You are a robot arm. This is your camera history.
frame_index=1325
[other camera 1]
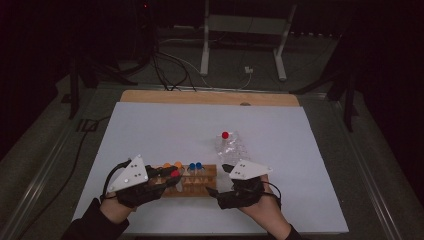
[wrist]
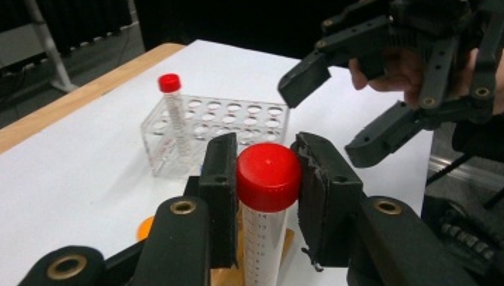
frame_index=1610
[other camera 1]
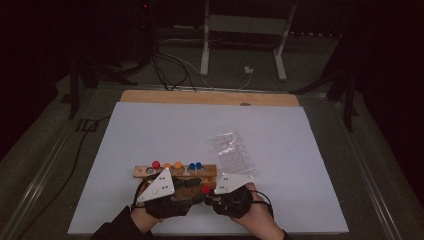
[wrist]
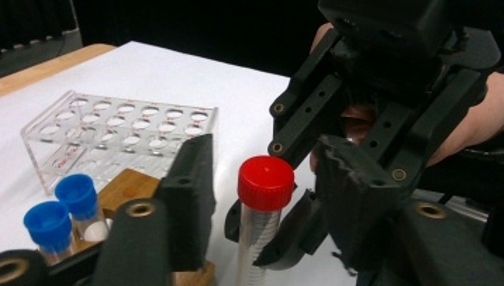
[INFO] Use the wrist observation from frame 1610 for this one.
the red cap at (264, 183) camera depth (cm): 10.7
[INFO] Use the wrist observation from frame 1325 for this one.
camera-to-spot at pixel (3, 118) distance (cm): 159.0
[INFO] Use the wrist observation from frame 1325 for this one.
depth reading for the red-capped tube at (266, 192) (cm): 8.9
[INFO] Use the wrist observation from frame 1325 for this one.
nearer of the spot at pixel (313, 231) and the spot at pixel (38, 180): spot at pixel (313, 231)
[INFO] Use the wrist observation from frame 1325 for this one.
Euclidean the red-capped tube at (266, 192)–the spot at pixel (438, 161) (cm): 146.4
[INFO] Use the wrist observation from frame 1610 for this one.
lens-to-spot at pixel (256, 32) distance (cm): 99.7
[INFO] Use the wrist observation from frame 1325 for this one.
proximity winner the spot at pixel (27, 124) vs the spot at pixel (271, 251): spot at pixel (271, 251)
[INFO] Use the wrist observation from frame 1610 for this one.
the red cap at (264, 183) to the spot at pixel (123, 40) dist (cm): 142.3
